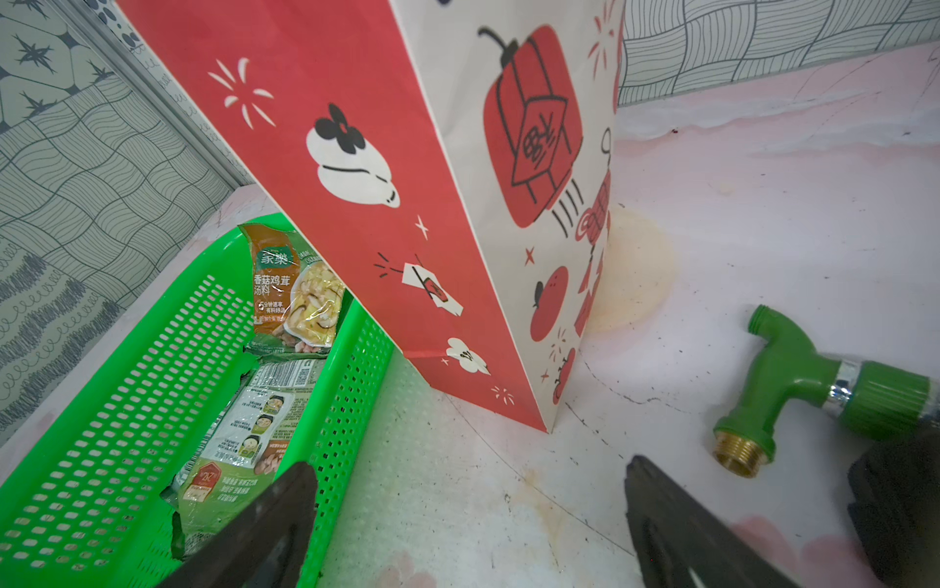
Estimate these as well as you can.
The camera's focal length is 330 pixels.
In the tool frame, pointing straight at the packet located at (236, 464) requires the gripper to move down.
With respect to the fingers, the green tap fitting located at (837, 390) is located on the right.
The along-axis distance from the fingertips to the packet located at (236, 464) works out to 12.0 centimeters.
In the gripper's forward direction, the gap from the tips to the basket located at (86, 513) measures 9.6 centimeters.
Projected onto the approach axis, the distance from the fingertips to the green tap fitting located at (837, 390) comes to 7.5 centimeters.
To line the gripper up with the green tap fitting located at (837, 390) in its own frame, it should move 20.0 centimeters to the right and 3.8 centimeters down.
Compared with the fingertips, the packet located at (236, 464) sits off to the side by 19.3 centimeters to the left.
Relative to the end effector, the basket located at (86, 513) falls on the left.
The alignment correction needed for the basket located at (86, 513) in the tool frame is 30.8 centimeters to the left and 18.3 centimeters down.
